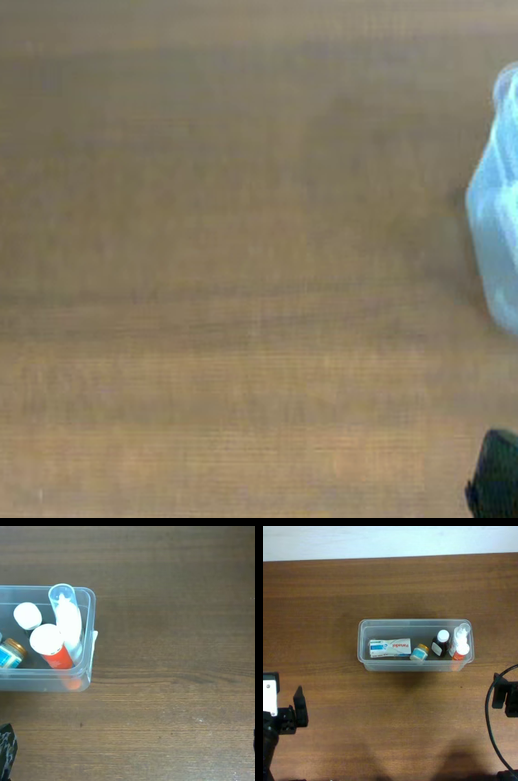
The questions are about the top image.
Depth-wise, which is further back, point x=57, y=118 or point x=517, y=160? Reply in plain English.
It would be point x=57, y=118.
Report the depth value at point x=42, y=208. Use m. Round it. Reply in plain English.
Depth: 0.42m.
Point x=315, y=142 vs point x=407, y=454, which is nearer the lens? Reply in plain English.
Point x=407, y=454, by the look of it.
